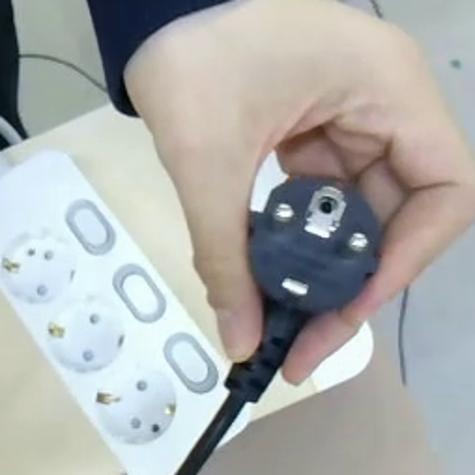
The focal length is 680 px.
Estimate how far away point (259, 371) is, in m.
0.19
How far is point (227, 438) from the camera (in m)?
0.39
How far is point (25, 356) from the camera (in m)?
0.37
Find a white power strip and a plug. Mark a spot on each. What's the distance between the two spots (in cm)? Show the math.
White power strip: pixel (139, 367), depth ≈ 32.2 cm
Plug: pixel (316, 232), depth ≈ 17.1 cm
Offset across the image ≈ 6.8 cm
Depth offset = 32.2 − 17.1 = 15.1 cm
Distance = √(offset across the image² + depth offset²) = √(6.8² + 15.1²) = 16.6 cm
